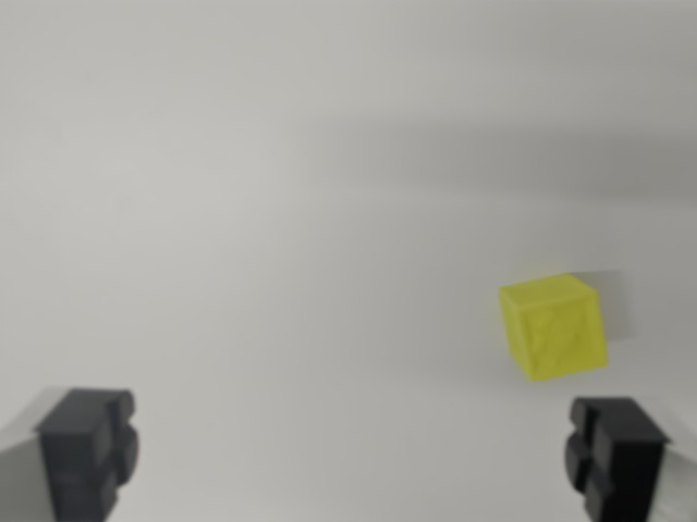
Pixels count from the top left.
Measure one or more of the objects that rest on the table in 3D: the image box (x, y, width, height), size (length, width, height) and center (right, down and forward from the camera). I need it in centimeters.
1. yellow cube: [500, 274, 108, 107], [6.2, 6.2, 5.0], [14.5, 4.5, 39.6] cm

